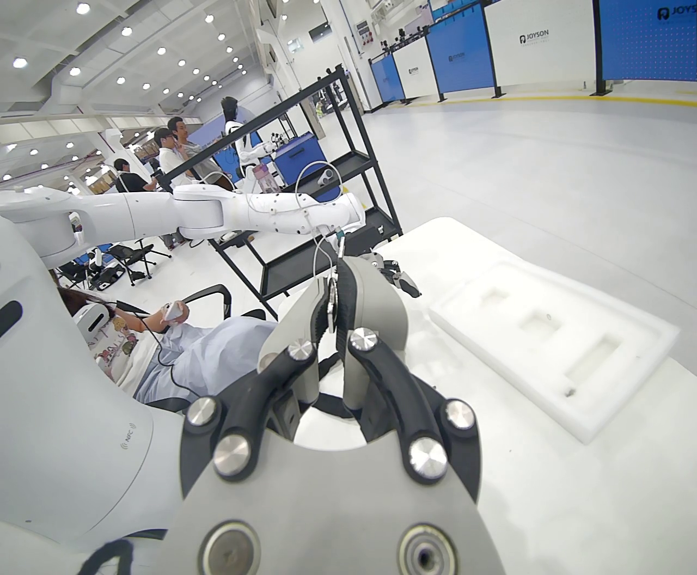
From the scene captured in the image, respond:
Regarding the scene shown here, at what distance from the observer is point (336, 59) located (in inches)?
214.71

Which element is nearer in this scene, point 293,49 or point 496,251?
point 496,251

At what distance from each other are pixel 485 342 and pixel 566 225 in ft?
4.305

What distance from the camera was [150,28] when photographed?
388.8cm

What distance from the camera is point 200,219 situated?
54.2cm

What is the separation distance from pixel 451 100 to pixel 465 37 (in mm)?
991

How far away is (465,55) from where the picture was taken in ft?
10.545

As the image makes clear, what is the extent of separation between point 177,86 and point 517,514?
7.738 meters

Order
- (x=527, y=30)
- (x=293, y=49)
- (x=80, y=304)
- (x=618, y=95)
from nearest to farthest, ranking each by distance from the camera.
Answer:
(x=80, y=304), (x=618, y=95), (x=527, y=30), (x=293, y=49)

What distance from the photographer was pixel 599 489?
10.23 inches

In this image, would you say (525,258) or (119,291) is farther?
(119,291)

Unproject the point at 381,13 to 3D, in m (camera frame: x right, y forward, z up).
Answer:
(0.672, 4.399, 4.531)

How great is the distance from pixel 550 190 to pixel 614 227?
1.568ft

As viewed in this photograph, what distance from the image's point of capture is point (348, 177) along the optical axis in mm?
1100

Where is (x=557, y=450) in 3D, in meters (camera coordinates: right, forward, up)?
(0.277, 0.308, -0.234)

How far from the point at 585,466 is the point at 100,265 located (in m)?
5.121

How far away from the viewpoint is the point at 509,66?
2802 mm

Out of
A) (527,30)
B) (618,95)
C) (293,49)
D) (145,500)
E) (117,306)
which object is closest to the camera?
(145,500)

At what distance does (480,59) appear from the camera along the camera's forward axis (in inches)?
120.82

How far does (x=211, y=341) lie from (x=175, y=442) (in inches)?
14.82

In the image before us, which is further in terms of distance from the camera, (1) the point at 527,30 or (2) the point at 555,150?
(1) the point at 527,30

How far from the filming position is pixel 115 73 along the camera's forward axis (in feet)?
14.668

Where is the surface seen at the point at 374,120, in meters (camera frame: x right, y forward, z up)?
(0.632, 5.340, 3.099)
